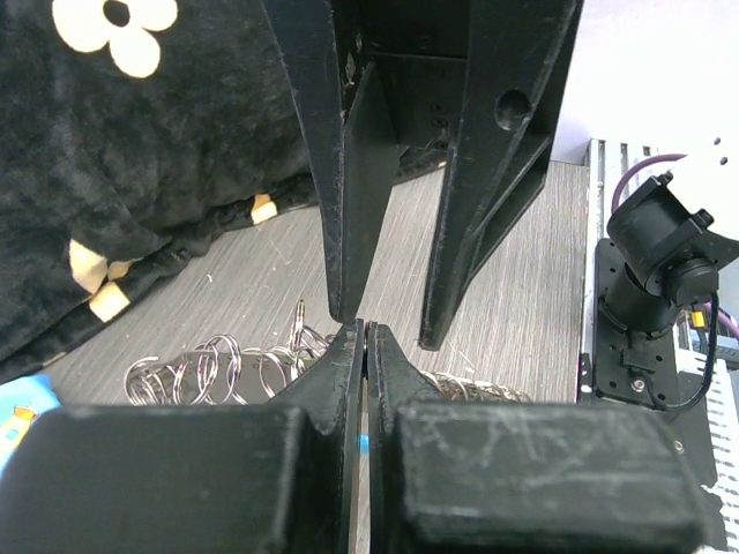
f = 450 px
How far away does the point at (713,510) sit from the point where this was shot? 34.0 cm
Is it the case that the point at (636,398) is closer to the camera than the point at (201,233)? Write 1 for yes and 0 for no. 1
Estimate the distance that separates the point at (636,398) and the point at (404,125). 35.5 cm
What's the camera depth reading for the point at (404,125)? 16.9 cm
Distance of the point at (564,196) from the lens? 57.9 cm
